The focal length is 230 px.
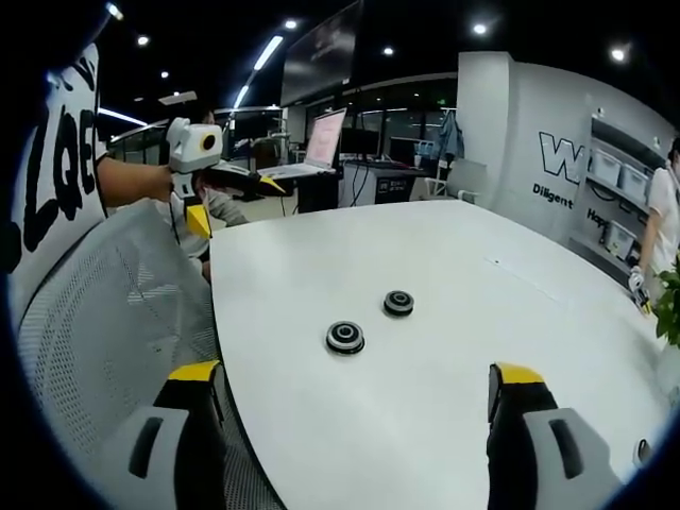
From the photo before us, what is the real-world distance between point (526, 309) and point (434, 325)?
212 mm

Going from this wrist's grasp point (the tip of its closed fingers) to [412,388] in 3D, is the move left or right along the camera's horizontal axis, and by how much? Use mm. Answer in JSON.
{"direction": "right", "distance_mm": 62}

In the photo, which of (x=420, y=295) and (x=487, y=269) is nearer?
(x=420, y=295)

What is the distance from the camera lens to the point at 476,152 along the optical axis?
2016mm

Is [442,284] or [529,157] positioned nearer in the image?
[442,284]

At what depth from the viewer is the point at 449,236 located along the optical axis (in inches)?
23.57

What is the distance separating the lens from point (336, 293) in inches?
13.55

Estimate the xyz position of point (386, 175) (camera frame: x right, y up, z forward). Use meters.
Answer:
(0.358, 0.855, 2.118)

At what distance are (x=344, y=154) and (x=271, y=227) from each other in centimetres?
234.3

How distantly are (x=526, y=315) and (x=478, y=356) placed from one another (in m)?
0.165

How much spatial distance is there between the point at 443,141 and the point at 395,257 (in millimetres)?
2342

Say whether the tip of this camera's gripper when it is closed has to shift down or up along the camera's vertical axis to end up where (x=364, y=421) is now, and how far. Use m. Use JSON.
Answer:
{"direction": "down", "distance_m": 0.087}

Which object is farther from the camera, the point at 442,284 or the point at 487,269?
the point at 487,269

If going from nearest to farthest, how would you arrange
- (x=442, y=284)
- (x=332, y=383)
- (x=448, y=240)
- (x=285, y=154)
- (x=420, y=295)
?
(x=332, y=383), (x=420, y=295), (x=442, y=284), (x=448, y=240), (x=285, y=154)

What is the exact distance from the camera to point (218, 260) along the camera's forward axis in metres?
0.401

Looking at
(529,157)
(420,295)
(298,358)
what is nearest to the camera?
(298,358)

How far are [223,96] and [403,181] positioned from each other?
430.7cm

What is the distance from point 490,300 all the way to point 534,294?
147 mm

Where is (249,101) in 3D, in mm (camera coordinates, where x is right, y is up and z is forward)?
(-2323, 3675, 3816)

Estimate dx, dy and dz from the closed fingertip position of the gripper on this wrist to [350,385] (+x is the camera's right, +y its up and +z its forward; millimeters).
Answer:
(-4, -66, 82)

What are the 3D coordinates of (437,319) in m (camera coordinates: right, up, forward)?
(0.125, -0.083, 0.301)

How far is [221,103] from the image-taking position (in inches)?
136.26

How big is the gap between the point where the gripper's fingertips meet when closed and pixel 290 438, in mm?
113

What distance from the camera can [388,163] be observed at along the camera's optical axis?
2557mm

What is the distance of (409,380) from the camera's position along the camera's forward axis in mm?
213

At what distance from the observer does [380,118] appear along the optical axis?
3815mm

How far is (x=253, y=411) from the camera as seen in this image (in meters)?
0.166
